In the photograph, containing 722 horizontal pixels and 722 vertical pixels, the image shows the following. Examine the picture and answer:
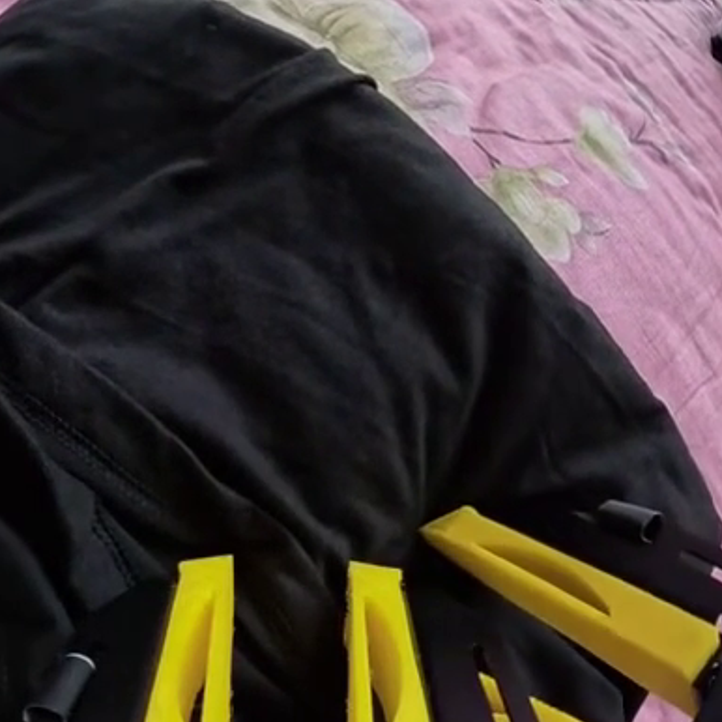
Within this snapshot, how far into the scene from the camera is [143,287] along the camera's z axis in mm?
196

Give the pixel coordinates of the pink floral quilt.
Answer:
[556,21]

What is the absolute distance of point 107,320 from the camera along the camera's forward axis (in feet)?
0.619

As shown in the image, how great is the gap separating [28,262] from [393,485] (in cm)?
16.7

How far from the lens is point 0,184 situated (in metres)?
0.192

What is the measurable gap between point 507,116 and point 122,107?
0.212 metres

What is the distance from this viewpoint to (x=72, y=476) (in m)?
0.159

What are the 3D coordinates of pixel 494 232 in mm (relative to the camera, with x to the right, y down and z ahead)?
(59, -60, 239)

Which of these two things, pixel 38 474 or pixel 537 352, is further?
pixel 537 352

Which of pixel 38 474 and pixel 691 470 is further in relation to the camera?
pixel 691 470

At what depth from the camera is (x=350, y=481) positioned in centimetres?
18.9

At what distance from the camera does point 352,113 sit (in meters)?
0.236

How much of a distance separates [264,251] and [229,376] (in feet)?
0.178

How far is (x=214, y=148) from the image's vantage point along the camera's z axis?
218mm

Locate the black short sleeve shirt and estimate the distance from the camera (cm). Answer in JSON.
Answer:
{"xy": [180, 262], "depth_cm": 20.3}

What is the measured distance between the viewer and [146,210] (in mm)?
206

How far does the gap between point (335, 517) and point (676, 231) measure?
31.3 centimetres

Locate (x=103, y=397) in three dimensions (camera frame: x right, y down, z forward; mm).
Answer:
(-87, 8, 169)
